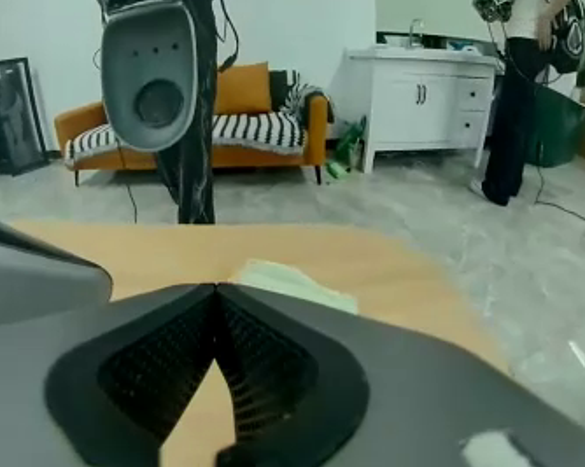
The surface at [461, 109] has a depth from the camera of 5 feet.
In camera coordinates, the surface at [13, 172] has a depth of 5 feet.
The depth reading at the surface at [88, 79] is 5 feet.
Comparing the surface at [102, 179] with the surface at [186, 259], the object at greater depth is the surface at [102, 179].
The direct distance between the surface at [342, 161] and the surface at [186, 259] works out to 5 feet.
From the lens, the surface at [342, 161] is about 6 feet away.
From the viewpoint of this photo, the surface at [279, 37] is 5 feet away.
